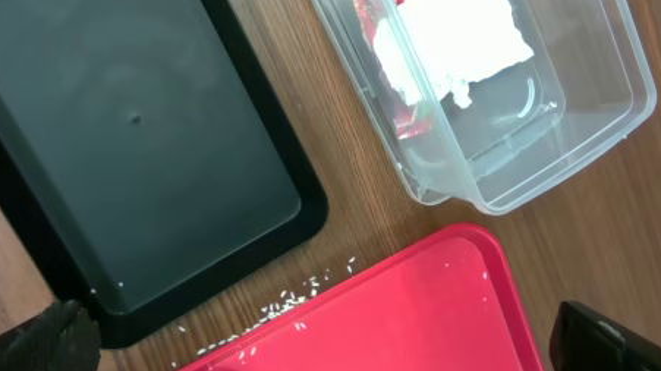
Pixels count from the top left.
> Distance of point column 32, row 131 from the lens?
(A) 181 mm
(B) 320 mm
B
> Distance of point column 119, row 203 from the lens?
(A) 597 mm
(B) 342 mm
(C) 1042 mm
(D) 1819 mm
B
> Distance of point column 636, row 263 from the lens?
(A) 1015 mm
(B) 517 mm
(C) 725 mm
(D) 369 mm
B
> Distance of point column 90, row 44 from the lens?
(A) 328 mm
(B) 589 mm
A
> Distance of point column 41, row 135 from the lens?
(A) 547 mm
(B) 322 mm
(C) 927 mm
B
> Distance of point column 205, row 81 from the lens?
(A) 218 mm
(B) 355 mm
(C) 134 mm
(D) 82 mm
B
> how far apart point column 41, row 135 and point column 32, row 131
6 mm
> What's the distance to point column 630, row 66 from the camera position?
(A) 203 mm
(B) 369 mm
B
